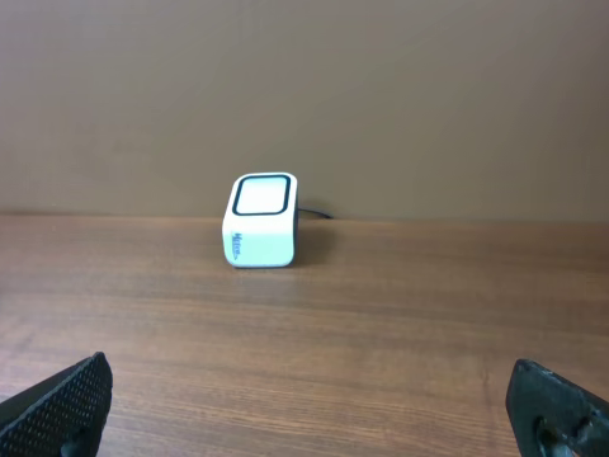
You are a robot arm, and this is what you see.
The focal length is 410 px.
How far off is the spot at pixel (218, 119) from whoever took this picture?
The spot at pixel (218, 119) sits 61.7 cm from the camera.
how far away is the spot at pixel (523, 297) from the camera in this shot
The distance from the camera to the spot at pixel (523, 297) is 42.6 cm.
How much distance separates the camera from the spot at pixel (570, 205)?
The distance between the lens and the spot at pixel (570, 205) is 56.7 cm.
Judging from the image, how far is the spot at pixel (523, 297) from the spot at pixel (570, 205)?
The distance separating the spot at pixel (523, 297) and the spot at pixel (570, 205) is roughly 22.6 cm.
